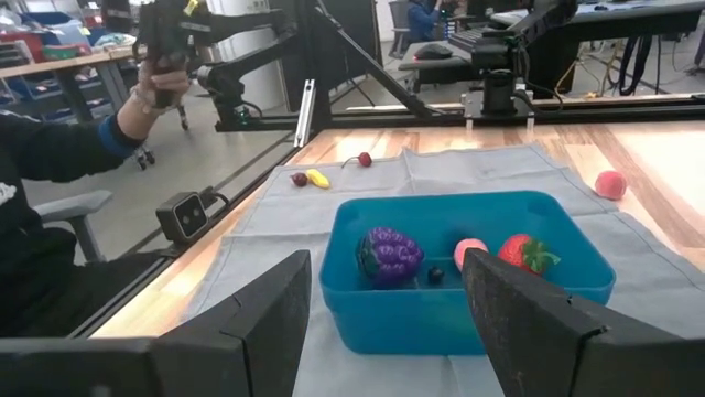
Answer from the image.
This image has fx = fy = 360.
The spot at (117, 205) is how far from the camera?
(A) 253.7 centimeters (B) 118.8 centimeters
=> (A) 253.7 centimeters
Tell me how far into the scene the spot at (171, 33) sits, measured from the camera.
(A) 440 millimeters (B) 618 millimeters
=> (A) 440 millimeters
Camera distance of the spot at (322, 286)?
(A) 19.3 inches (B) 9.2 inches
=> (B) 9.2 inches
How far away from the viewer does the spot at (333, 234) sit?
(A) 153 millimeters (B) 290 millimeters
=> (B) 290 millimeters
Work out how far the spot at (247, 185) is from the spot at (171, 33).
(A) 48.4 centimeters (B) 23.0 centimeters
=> (B) 23.0 centimeters
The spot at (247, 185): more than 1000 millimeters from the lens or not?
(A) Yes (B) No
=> (B) No
